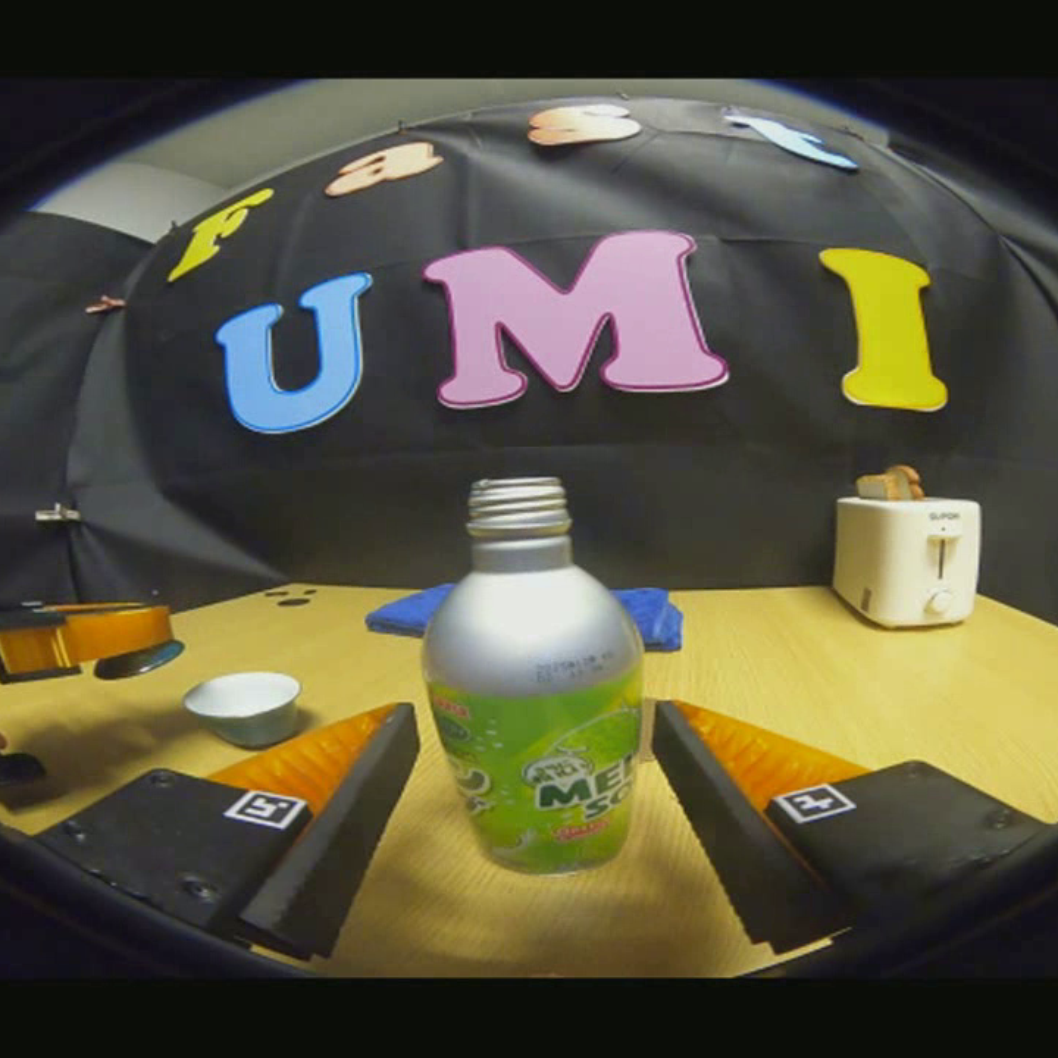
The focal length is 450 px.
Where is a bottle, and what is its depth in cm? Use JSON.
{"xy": [531, 637], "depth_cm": 11.6}
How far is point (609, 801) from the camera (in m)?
0.13
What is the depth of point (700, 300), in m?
0.41
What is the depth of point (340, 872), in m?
0.06
